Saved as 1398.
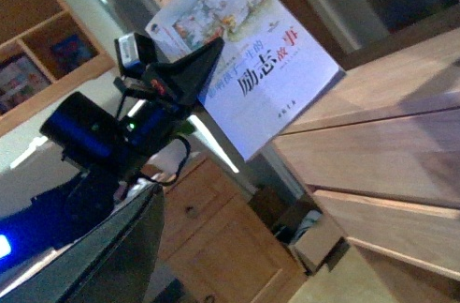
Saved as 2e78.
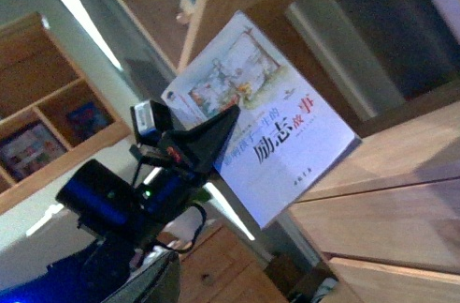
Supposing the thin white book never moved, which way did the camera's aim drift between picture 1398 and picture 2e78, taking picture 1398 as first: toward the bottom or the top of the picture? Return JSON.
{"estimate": "the top"}
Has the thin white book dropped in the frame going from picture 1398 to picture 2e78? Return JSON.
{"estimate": "yes"}
